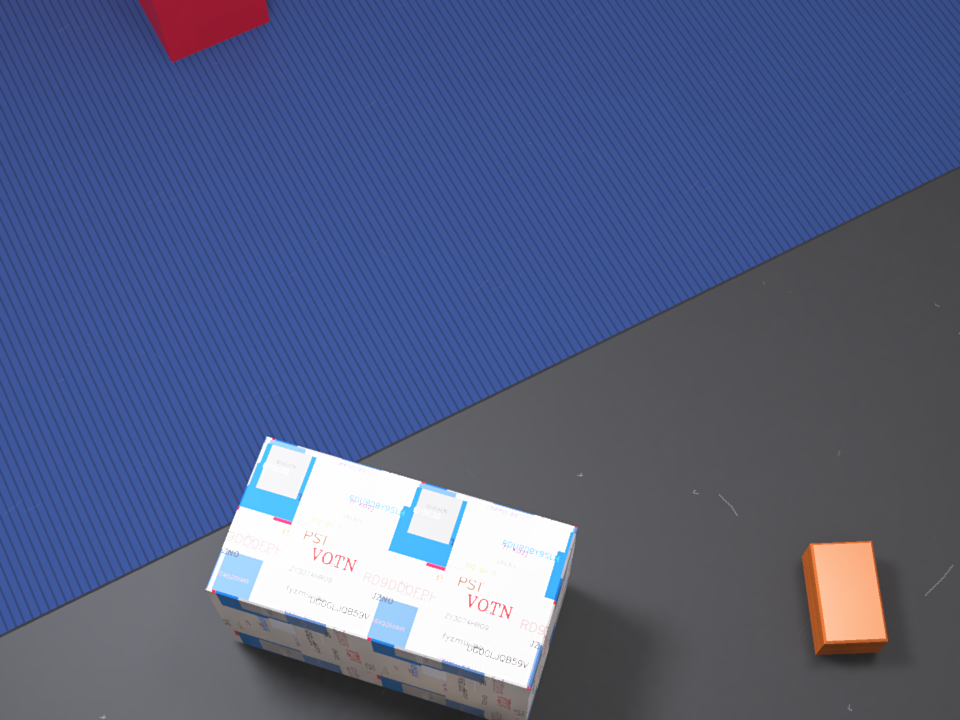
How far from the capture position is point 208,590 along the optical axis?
1.871 ft

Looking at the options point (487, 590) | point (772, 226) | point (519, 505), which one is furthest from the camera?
point (772, 226)

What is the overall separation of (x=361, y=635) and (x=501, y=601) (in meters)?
0.053

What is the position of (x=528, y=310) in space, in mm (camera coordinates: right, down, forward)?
(50, -51, 1579)

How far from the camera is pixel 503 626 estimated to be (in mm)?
563

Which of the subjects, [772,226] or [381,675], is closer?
[381,675]

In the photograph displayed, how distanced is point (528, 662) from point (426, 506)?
7.2 cm

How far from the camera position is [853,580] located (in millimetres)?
629

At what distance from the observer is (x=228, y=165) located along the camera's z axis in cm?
165.5

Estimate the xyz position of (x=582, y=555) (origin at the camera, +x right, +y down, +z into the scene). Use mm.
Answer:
(44, 84, 654)

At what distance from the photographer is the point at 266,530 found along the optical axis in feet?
1.901

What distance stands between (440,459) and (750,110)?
1107mm

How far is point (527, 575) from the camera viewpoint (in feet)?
1.876

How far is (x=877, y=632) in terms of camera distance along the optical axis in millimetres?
619

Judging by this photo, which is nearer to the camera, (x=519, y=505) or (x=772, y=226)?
(x=519, y=505)

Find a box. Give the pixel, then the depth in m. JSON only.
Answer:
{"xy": [393, 581], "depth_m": 0.571}

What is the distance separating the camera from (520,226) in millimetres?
1622

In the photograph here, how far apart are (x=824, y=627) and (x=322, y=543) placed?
209mm
